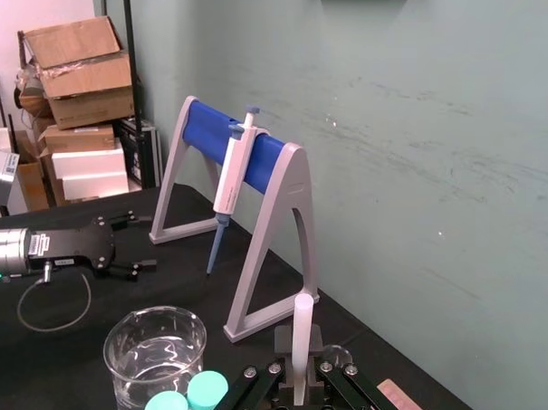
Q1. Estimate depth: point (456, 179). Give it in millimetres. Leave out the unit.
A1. 646

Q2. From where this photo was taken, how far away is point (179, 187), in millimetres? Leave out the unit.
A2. 917

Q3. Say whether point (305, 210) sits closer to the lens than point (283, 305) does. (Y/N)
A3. Y

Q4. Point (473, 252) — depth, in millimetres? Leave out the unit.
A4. 648

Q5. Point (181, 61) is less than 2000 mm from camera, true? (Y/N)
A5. Y

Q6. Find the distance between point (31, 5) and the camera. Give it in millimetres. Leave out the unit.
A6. 2022

